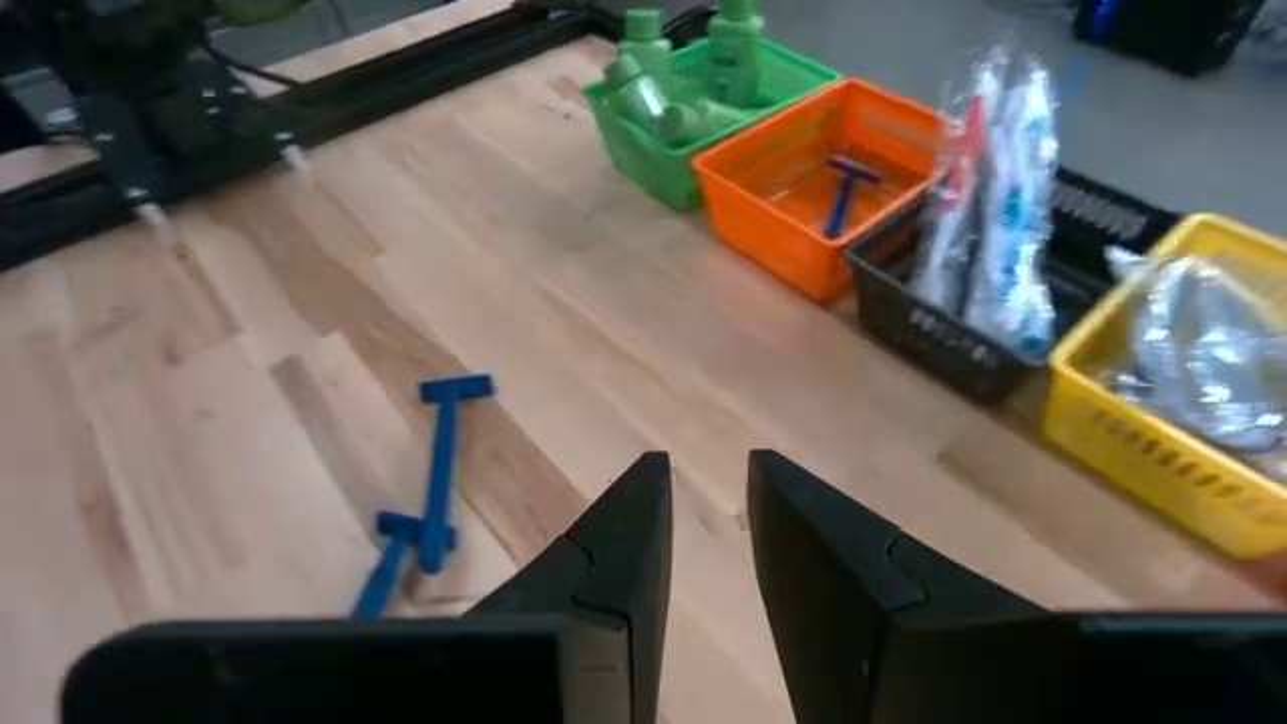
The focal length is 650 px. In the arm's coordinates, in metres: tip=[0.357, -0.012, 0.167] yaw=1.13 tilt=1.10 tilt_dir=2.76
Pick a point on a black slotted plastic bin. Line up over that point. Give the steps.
Black slotted plastic bin: at (1100, 218)
Going straight down, the gripper lands: below the image
Error right in the image ≈ 0.228 m
Error up in the image ≈ 0.249 m
Image right, in the arm's axes = (cos(yaw), sin(yaw)) = (cos(1.13), sin(1.13)) = (0.427, 0.904)
Image up, in the arm's axes = (-sin(yaw), cos(yaw)) = (-0.904, 0.427)
Move = error right × image right + error up × image up = 0.228 × (0.427, 0.904) + 0.249 × (-0.904, 0.427) = (-0.128, 0.312) m
Target = tip + move = (0.357, -0.012) + (-0.128, 0.312) = (0.229, 0.300) m
Length of the move = √((-0.128)² + 0.312²) = 0.337 m
Already lined up (within 0.02 m)? 0.337 ≥ 0.02, so no
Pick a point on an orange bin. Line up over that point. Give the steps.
Orange bin: at (771, 182)
Going straight down, the gripper lands: below the image
Error right in the image ≈ 0.049 m
Error up in the image ≈ 0.329 m
Image right, in the arm's axes = (cos(yaw), sin(yaw)) = (cos(1.13), sin(1.13)) = (0.427, 0.904)
Image up, in the arm's axes = (-sin(yaw), cos(yaw)) = (-0.904, 0.427)
Move = error right × image right + error up × image up = 0.049 × (0.427, 0.904) + 0.329 × (-0.904, 0.427) = (-0.276, 0.185) m
Target = tip + move = (0.357, -0.012) + (-0.276, 0.185) = (0.081, 0.173) m
Length of the move = √((-0.276)² + 0.185²) = 0.332 m
Already lined up (within 0.02 m)? 0.332 ≥ 0.02, so no
